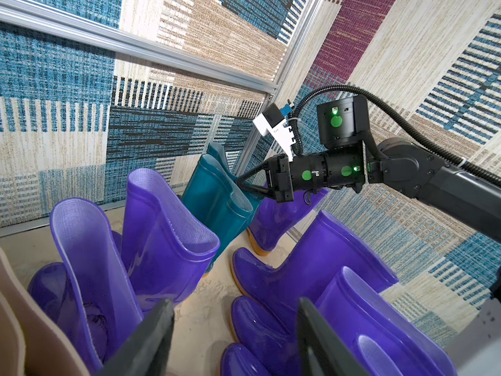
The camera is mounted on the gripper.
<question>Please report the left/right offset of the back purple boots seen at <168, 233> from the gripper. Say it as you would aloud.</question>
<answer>Left eight centimetres.</answer>
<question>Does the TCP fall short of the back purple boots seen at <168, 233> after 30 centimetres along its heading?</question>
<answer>Nope.</answer>
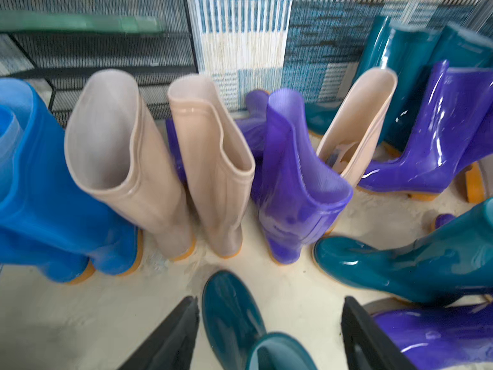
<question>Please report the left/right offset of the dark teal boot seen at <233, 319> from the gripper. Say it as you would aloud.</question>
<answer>Left six centimetres.</answer>
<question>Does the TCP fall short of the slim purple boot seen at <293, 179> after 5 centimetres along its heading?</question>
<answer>Yep.</answer>
